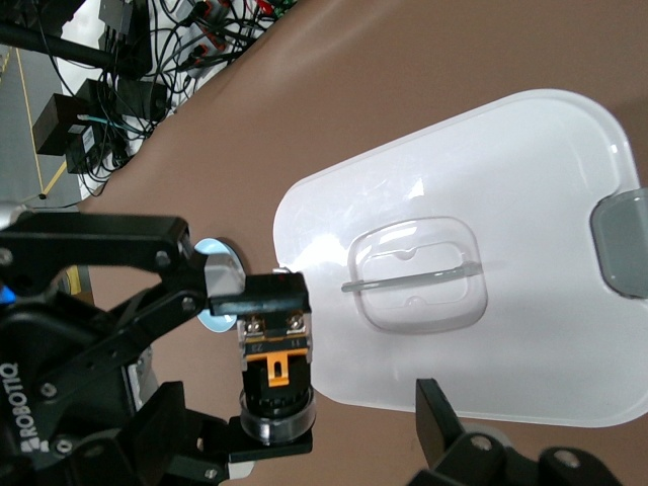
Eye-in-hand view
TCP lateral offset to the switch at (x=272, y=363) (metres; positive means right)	-0.011
